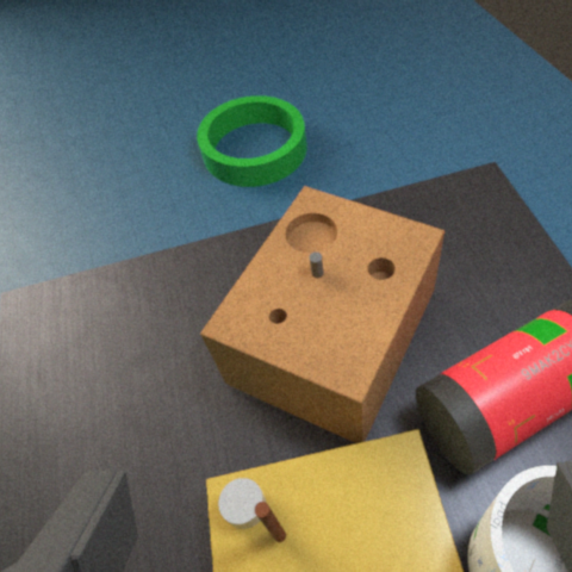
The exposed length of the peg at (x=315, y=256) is 1.6 cm.
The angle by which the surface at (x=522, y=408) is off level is 39°.
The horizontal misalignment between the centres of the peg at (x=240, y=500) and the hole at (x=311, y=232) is 15.9 cm.
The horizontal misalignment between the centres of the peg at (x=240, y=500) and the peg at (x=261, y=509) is 2.5 cm.
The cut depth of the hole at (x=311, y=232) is 0.9 cm.
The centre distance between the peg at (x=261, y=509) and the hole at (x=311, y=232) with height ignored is 17.0 cm.
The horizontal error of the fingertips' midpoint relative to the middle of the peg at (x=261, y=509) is 4.5 cm.
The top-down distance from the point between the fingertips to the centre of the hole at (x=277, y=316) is 13.7 cm.
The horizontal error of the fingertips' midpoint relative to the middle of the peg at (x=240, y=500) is 7.0 cm.
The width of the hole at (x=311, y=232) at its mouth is 3.3 cm.
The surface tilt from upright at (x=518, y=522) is 90°.
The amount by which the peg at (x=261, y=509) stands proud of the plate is 6.0 cm.
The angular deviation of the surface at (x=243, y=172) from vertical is 2°.
